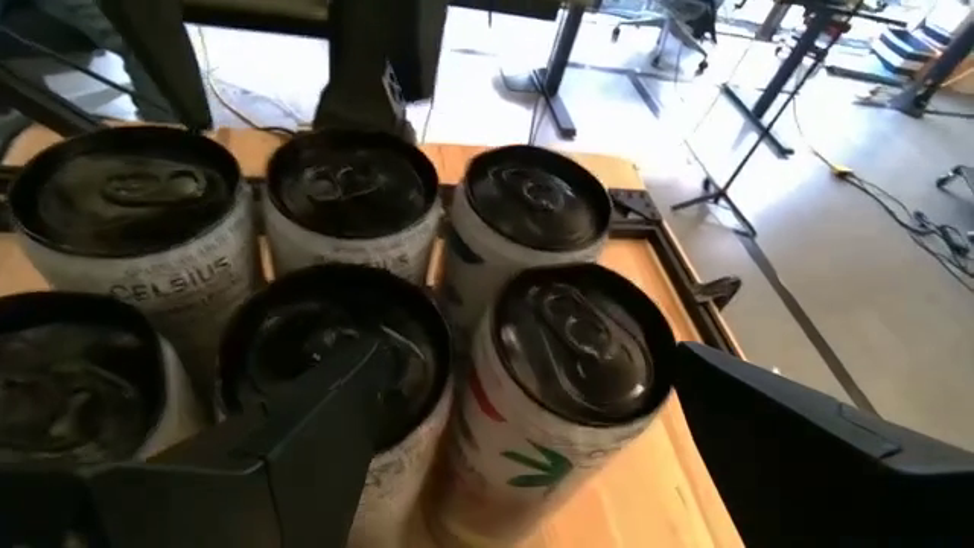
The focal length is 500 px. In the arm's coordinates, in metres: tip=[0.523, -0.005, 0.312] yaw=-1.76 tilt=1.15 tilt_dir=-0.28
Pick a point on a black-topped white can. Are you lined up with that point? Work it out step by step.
Black-topped white can: pixel (586, 358)
Where the gripper would land, going straight down: (516, 416)
Error right in the picture ~ 0.018 m
Error up in the picture ~ 0.014 m
Picture right, in the arm's axes = (cos(yaw), sin(yaw)) = (cos(-1.76), sin(-1.76)) = (-0.188, -0.982)
Picture up, in the arm's axes = (-sin(yaw), cos(yaw)) = (0.982, -0.188)
Move = error right * picture right + error up * picture up = 0.018 * (-0.188, -0.982) + 0.014 * (0.982, -0.188) = (0.010, -0.020) m
Target = tip + move = (0.523, -0.005) + (0.010, -0.020) = (0.533, -0.025) m
Length of the move = sqrt(0.010**2 + (-0.020)**2) = 0.022 m
Lined up (within 0.02 m)? 0.022 >= 0.02, so no
